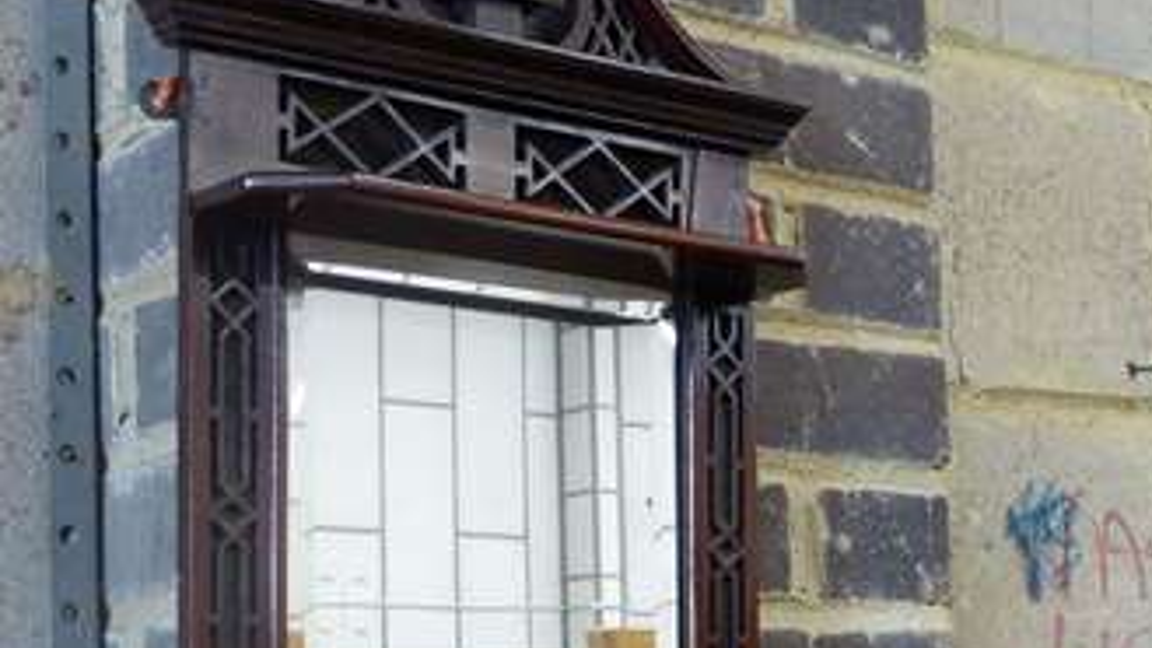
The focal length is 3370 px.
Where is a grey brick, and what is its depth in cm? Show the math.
Position in the image: (1052, 232)
Opposite edges: (1010, 68), (1087, 390)
Apparent span = sqrt((1087 - 1010)^2 + (390 - 68)^2) = 331 px
Physical span: about 21.4 cm
Depth = focal length * physical span / apparent span = 3370 * 21.4 / 331 = 217.9 cm
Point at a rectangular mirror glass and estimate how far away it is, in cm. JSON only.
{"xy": [477, 611], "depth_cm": 168.9}
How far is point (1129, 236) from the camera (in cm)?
223.1
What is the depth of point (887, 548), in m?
1.894
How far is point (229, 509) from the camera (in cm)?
163.2
